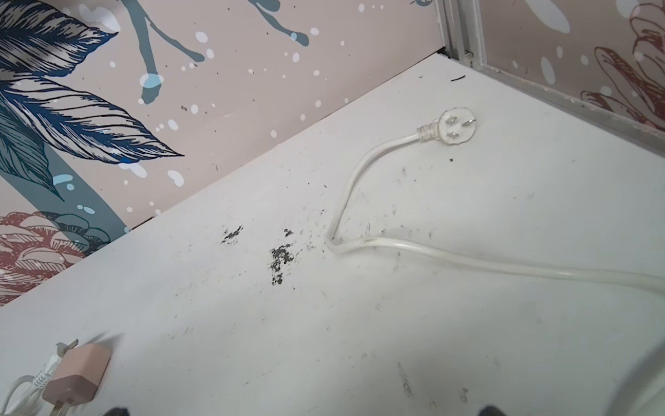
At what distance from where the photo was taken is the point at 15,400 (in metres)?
0.336

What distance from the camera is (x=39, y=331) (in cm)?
41.5

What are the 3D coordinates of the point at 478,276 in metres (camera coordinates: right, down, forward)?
(0.099, 0.045, 0.244)

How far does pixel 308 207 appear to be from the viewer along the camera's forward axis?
373 millimetres

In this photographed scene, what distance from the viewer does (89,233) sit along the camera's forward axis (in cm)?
52.4

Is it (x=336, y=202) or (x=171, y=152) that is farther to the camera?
(x=171, y=152)

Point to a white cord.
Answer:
(506, 265)

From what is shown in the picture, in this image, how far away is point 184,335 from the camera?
0.308m

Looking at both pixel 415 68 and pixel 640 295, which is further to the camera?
pixel 415 68

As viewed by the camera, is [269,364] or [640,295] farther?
[269,364]

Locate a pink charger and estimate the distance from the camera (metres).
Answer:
[75,374], 0.288 metres

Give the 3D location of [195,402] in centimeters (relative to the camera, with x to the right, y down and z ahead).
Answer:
(-10.8, 14.2, 25.6)

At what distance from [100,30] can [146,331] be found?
346 millimetres

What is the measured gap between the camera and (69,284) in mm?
469

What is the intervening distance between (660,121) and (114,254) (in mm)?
629

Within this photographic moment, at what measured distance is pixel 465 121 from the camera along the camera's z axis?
0.338m

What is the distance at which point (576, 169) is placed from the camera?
27.6cm

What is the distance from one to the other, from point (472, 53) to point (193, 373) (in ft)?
1.703

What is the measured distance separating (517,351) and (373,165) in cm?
22.1
